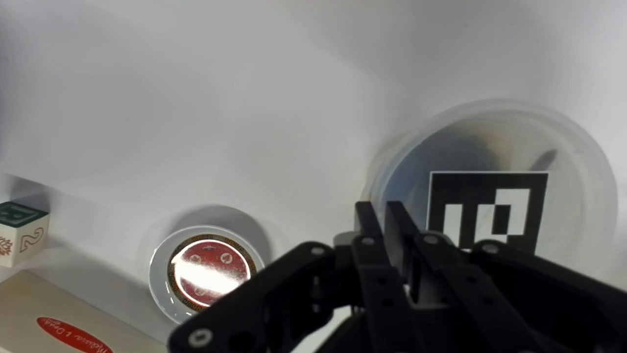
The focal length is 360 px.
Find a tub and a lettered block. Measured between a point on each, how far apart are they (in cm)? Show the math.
Tub: at (577, 191), depth ≈ 25.7 cm
Lettered block: at (25, 235), depth ≈ 24.3 cm
Gap across the image ≈ 38.4 cm
Depth gap = 25.7 − 24.3 = 1.4 cm
Straight-line distance = √(gap across the image² + depth gap²) = √(38.4² + 1.4²) = 38.4 cm
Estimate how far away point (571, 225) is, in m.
0.264
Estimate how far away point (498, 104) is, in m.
0.244
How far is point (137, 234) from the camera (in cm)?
26.8
